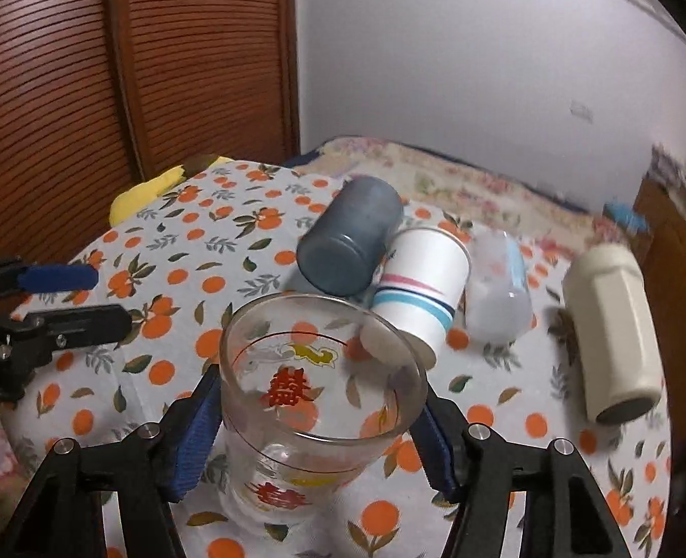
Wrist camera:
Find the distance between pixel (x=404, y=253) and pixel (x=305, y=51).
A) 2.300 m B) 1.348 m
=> A) 2.300 m
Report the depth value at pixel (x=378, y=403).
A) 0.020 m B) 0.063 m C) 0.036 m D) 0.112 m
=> D) 0.112 m
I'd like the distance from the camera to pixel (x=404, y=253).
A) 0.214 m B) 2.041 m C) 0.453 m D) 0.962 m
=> A) 0.214 m
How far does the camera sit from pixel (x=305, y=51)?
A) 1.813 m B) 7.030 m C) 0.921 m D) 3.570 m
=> A) 1.813 m
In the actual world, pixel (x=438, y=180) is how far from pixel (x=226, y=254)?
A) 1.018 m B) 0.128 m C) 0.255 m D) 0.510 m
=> A) 1.018 m
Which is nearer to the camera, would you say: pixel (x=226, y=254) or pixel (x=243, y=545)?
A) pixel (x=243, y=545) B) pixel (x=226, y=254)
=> A) pixel (x=243, y=545)
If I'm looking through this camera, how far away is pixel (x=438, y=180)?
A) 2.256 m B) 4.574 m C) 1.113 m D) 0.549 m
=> C) 1.113 m
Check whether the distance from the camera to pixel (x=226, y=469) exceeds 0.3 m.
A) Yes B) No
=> B) No
